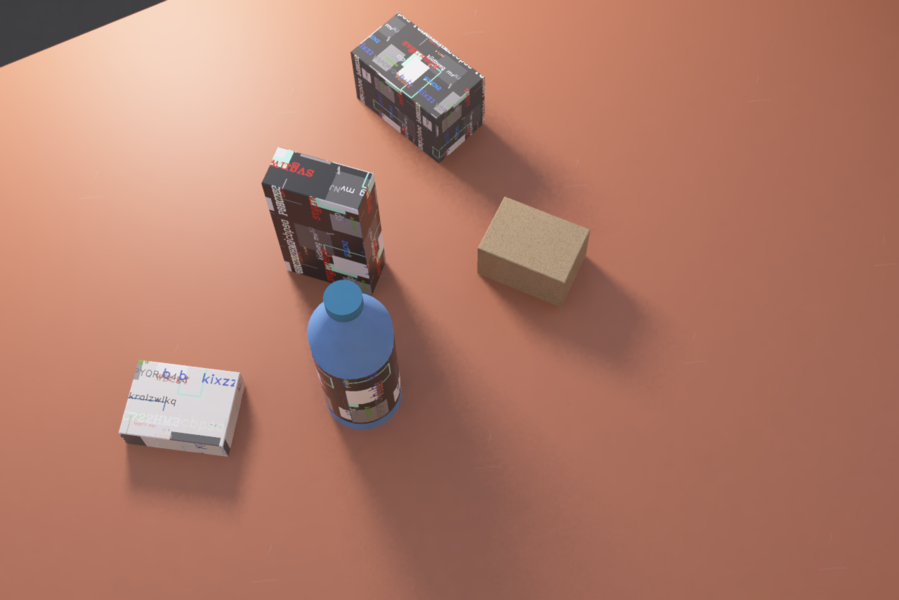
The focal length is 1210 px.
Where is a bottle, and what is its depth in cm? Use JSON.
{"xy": [355, 356], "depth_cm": 95.6}
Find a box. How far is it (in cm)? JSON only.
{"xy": [182, 408], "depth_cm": 106.8}
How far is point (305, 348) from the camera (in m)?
1.122
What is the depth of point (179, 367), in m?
1.086
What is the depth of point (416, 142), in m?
1.212
